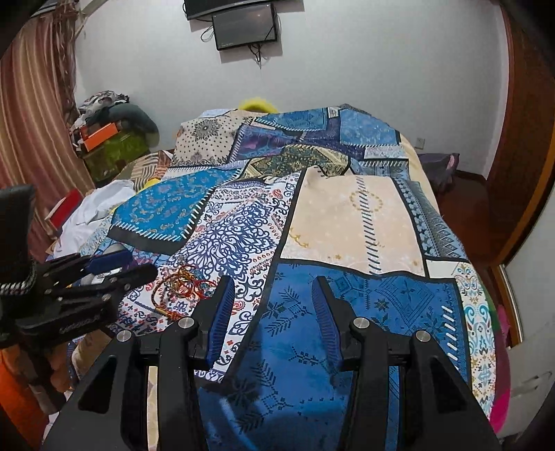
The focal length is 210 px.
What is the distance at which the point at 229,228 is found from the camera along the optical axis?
24.7cm

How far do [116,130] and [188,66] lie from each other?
70.8 centimetres

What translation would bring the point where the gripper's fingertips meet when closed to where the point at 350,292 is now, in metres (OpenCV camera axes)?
(0.072, 0.021, 0.051)

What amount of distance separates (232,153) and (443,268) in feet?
2.007

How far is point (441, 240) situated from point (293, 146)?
0.400 m

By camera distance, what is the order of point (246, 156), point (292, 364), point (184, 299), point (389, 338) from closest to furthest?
point (389, 338) → point (292, 364) → point (184, 299) → point (246, 156)

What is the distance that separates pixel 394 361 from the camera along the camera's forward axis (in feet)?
0.197

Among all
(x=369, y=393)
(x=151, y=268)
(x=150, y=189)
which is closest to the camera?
(x=369, y=393)

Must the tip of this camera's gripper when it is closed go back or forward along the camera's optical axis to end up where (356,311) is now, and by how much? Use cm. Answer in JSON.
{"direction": "forward", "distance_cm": 3.5}

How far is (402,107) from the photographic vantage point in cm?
111.4

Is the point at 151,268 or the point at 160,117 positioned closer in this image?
the point at 151,268

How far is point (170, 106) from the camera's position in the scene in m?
1.367

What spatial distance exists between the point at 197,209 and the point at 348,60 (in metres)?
1.370

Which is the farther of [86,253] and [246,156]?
[246,156]

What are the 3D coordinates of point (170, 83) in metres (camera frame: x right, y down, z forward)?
(-0.762, -1.117, 1.224)

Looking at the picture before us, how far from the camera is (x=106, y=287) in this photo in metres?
0.120

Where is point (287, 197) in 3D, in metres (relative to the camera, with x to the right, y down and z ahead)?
(0.023, -0.043, 0.291)

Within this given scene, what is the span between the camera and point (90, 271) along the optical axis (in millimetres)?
153

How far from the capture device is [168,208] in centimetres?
37.3

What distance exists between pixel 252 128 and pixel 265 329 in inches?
25.92

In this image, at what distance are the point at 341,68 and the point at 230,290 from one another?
1.496 m

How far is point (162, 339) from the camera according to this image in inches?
2.56

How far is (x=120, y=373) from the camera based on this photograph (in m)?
0.045

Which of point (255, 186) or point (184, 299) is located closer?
point (184, 299)

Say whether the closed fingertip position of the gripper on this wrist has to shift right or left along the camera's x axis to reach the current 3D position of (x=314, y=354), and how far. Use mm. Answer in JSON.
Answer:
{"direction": "right", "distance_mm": 30}

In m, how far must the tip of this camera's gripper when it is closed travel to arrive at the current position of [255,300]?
0.061

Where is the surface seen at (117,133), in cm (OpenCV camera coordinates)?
(-115.2, -72.5, 118.9)
